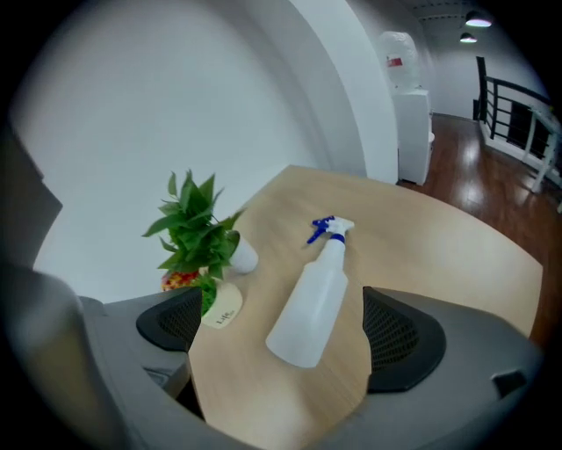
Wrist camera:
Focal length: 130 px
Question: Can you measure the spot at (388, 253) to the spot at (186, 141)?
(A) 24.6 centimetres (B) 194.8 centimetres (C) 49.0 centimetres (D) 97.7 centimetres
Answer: (D) 97.7 centimetres

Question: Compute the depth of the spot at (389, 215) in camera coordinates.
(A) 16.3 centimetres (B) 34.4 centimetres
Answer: (B) 34.4 centimetres

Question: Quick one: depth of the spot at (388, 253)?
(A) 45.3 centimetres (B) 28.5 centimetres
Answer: (B) 28.5 centimetres

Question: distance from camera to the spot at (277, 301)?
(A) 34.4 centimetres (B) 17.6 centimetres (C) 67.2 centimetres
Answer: (A) 34.4 centimetres

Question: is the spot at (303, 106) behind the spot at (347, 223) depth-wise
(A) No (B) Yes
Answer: (B) Yes

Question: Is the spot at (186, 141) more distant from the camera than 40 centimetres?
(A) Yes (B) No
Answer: (A) Yes

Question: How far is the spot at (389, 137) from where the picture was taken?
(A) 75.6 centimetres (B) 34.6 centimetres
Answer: (A) 75.6 centimetres

